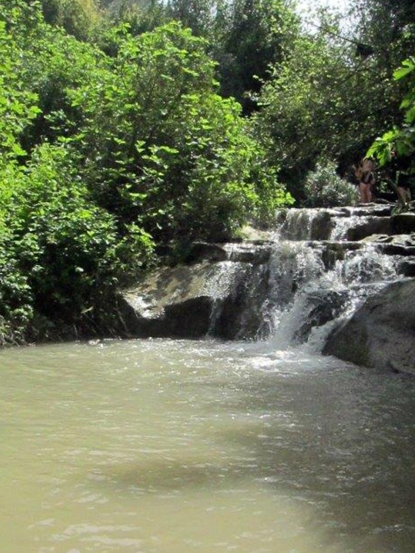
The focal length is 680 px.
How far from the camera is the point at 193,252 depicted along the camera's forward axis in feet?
42.6

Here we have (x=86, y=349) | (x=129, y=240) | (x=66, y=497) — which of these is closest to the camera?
(x=66, y=497)

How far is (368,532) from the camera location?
3.57 meters

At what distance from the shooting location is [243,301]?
38.2 ft

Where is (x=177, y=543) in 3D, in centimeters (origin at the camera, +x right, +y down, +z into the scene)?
(-15, 135, 338)

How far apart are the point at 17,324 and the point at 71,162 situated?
13.3 feet

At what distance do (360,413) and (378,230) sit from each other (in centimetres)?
767

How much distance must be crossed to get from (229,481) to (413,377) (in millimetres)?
4395

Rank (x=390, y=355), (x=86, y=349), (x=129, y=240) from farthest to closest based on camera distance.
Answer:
(x=129, y=240) > (x=86, y=349) > (x=390, y=355)

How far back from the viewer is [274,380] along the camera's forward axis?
25.5ft

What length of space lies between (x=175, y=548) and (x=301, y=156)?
12.4 meters

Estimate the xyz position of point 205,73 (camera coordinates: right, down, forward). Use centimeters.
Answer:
(-5, -441, 1493)

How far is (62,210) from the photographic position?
11980 mm

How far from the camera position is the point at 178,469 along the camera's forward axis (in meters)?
4.48

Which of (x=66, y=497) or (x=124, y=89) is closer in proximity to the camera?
(x=66, y=497)

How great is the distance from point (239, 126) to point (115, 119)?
263cm

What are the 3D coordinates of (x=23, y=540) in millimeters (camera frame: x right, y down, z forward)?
(-928, 1332, 3378)

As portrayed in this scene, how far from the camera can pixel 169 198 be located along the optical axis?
45.6 feet

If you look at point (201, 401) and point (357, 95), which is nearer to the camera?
point (201, 401)

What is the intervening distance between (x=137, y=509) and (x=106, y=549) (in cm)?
50

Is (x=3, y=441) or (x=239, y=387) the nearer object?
(x=3, y=441)

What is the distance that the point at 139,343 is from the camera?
35.1ft

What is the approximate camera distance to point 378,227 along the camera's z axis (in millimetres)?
13342
